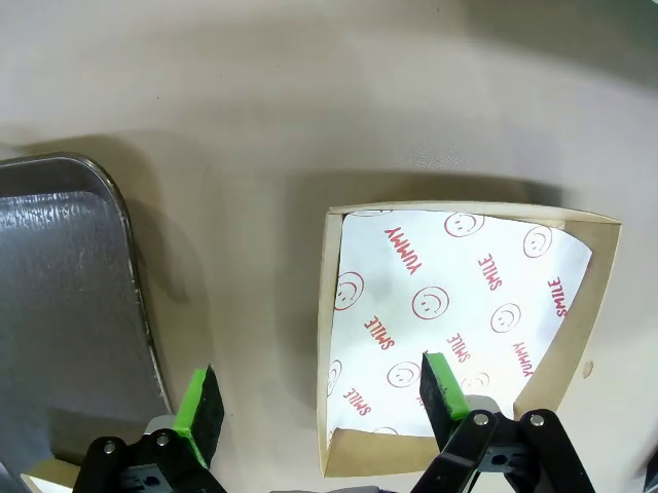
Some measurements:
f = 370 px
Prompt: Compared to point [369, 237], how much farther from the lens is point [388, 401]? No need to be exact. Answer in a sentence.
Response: The extra depth of point [388, 401] over point [369, 237] is 4 centimeters.

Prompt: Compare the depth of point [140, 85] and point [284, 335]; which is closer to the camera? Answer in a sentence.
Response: In the depth comparison of point [140, 85] and point [284, 335], the closer one is point [140, 85].

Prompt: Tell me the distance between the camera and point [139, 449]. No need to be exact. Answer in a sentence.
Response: The camera sees point [139, 449] at a depth of 9 centimeters.

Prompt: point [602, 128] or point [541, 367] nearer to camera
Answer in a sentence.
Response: Between point [602, 128] and point [541, 367], the one more in the foreground is point [602, 128].

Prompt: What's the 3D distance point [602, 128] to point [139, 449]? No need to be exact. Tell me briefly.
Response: Straight-line distance, point [602, 128] to point [139, 449]: 23 centimeters.

